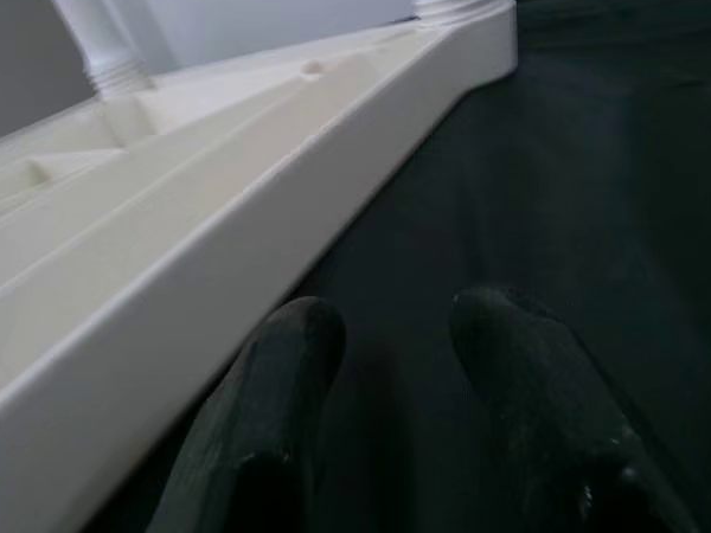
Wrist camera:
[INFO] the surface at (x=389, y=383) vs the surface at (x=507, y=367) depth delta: 3 cm
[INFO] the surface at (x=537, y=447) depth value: 6 cm
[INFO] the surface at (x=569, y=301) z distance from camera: 12 cm
